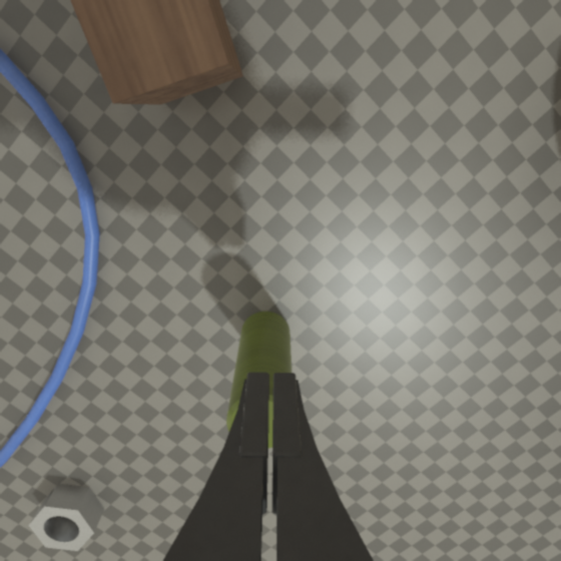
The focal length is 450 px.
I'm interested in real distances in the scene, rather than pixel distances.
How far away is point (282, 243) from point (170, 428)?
0.100 meters

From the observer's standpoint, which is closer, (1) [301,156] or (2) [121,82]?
(2) [121,82]

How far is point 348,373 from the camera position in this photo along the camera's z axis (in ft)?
0.638

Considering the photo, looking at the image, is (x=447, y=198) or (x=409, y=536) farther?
(x=409, y=536)

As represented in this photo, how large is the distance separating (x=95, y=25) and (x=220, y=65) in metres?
0.030

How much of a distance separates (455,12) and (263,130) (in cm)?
7.2

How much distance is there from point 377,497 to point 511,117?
6.93 inches

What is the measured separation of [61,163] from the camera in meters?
0.163

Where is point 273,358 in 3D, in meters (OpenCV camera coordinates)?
(-0.002, 0.026, 0.150)

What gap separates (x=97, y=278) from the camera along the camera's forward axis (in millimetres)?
179

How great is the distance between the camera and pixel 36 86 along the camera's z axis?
154 mm

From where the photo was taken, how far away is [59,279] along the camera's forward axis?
179mm

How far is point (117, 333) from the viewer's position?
0.615 feet

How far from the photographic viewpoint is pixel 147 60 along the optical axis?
4.25 inches

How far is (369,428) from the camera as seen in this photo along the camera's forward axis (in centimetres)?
20.5

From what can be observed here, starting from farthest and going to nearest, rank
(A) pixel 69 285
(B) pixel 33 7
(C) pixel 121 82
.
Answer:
1. (A) pixel 69 285
2. (B) pixel 33 7
3. (C) pixel 121 82

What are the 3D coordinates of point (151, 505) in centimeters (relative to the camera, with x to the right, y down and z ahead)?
(-6.3, 10.9, 22.1)
